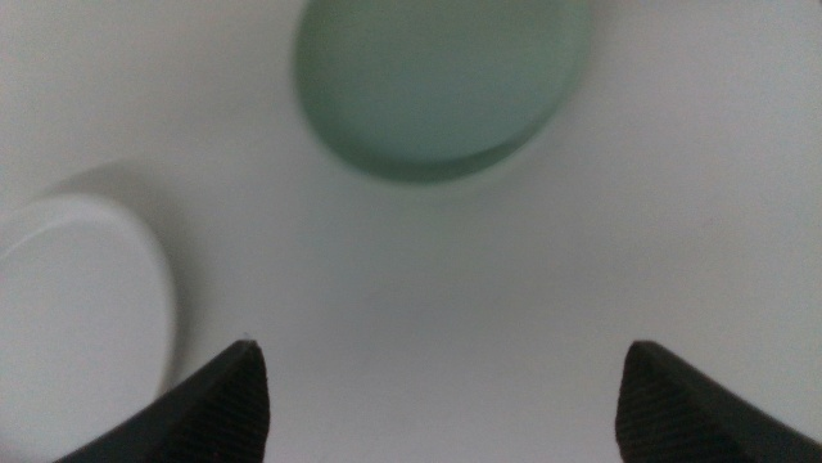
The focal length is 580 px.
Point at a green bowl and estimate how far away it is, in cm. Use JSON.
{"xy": [443, 82], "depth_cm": 36.9}
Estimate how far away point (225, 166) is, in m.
0.398
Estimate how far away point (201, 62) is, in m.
0.425
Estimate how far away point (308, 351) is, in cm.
35.3
